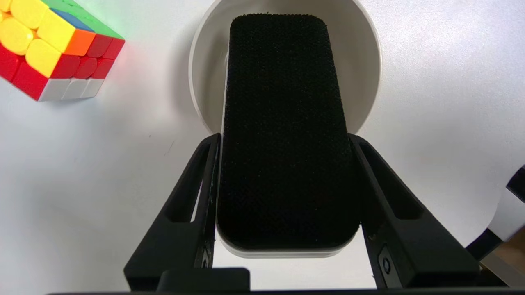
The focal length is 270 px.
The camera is 0.220 m above the work surface.
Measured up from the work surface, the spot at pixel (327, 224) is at 0.140 m.
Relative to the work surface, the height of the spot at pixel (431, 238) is 0.156 m.
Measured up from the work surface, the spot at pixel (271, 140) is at 0.124 m.
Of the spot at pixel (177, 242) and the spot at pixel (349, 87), the spot at pixel (349, 87) is lower.
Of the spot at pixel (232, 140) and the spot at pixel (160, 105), the spot at pixel (232, 140) is higher.
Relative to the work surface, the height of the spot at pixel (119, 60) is 0.000 m.
